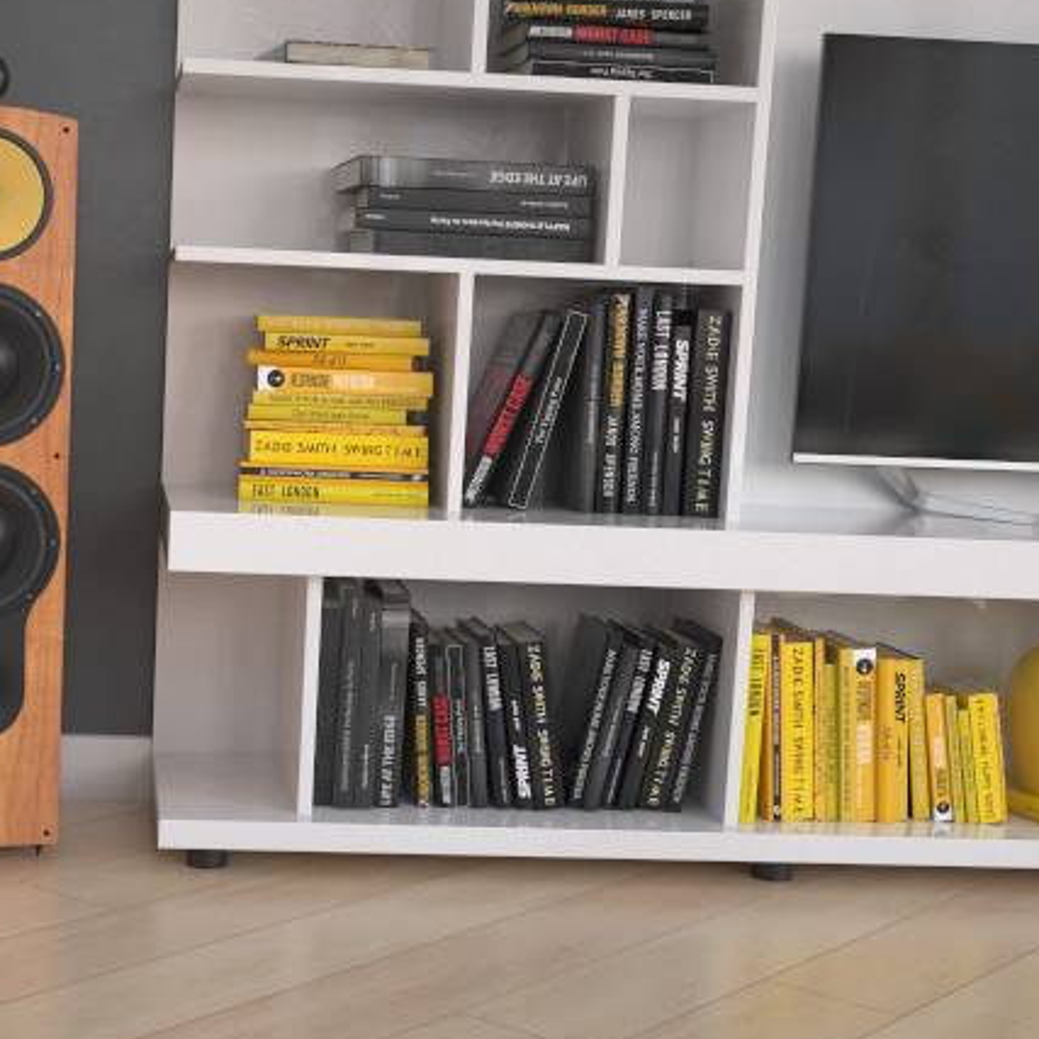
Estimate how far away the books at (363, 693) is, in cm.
313.5
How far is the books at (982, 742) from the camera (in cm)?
318.1
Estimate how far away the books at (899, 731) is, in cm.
318.7
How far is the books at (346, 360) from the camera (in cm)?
317.6
